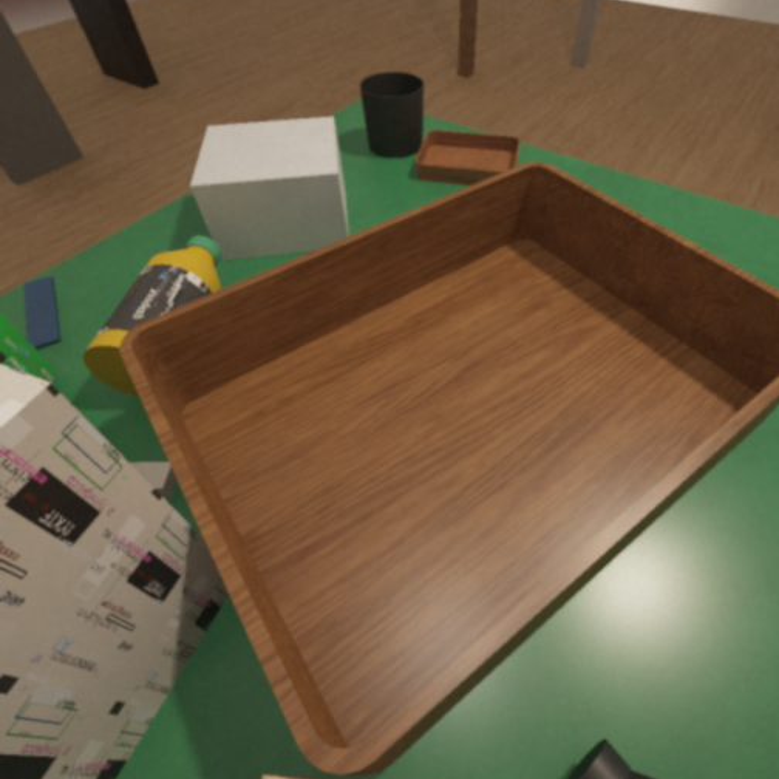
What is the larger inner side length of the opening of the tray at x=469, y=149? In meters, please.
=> 0.117 m
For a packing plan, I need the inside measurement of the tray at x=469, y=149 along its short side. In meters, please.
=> 0.088 m
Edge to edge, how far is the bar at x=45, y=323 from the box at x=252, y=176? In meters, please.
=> 0.151 m
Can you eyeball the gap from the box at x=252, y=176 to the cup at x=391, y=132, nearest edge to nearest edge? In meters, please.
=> 0.083 m
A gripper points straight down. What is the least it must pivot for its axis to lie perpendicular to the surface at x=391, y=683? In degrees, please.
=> 0°
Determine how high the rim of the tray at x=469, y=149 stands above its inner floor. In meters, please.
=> 0.019 m
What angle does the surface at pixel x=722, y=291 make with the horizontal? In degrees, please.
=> 90°
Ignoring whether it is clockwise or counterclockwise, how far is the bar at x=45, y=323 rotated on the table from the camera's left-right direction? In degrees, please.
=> 63°
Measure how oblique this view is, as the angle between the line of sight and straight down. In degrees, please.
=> 38°
